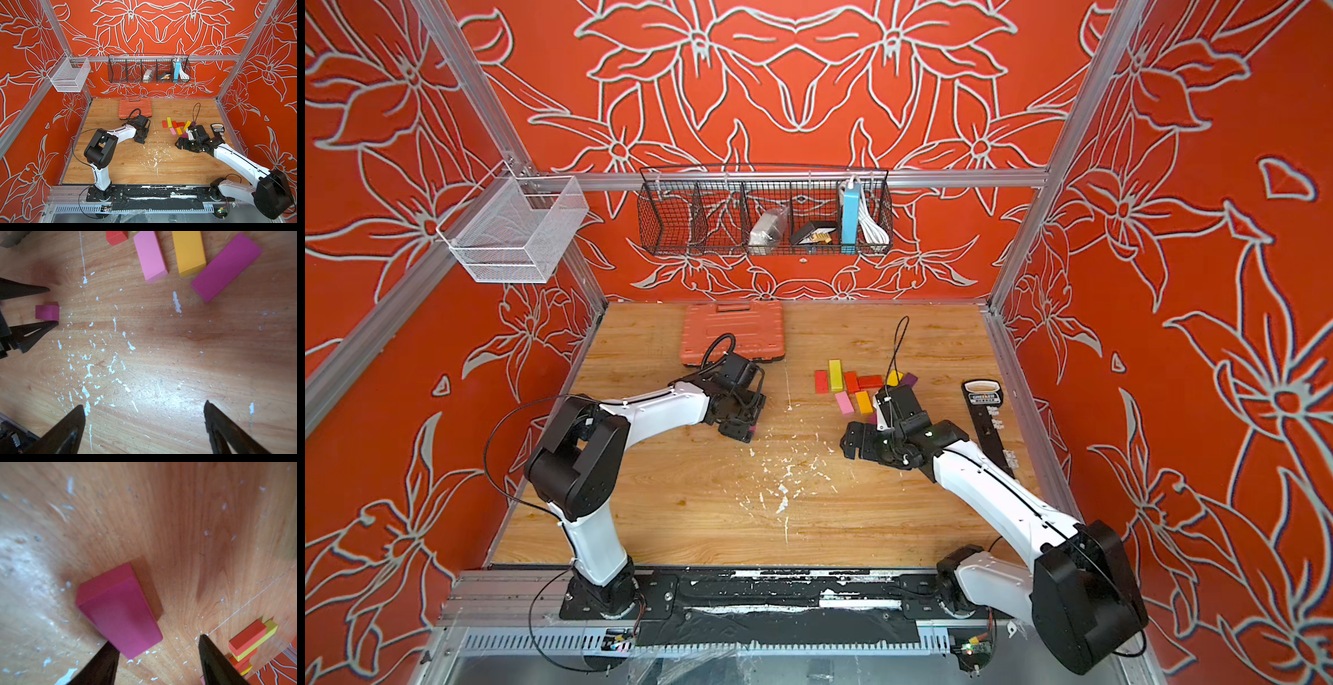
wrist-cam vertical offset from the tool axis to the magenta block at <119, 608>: 0.041 meters up
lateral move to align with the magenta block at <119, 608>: 0.020 meters to the left
